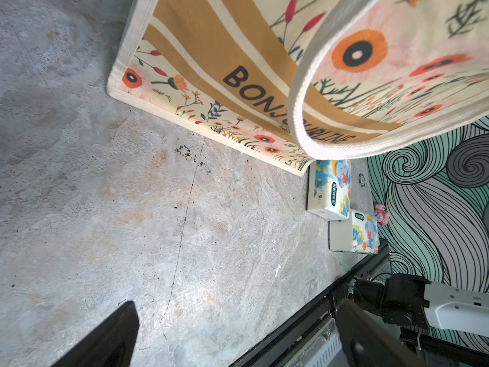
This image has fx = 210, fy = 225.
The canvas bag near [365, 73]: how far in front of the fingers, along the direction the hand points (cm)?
11.7 centimeters
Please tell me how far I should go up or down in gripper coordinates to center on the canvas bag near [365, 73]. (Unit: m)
Up 0.090 meters
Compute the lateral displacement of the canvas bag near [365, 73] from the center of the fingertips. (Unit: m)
Right 0.099 meters
